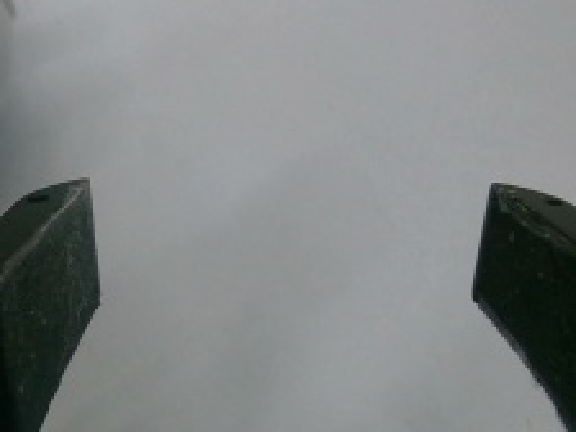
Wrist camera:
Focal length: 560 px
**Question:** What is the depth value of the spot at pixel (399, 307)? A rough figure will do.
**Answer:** The camera is 18 cm from the spot at pixel (399, 307).

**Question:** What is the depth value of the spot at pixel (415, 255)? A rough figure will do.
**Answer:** The camera is 19 cm from the spot at pixel (415, 255).

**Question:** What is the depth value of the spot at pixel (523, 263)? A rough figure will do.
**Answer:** The camera is 10 cm from the spot at pixel (523, 263).

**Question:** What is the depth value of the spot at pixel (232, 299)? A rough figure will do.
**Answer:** The camera is 17 cm from the spot at pixel (232, 299).

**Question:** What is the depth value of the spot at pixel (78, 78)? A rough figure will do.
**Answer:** The camera is 20 cm from the spot at pixel (78, 78).

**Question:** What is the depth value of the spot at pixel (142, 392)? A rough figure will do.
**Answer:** The camera is 15 cm from the spot at pixel (142, 392).

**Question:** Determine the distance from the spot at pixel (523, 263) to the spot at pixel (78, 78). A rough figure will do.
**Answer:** Roughly 16 cm in a straight line.

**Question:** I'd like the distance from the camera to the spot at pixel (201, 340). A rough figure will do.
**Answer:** It's roughly 16 cm from the lens.

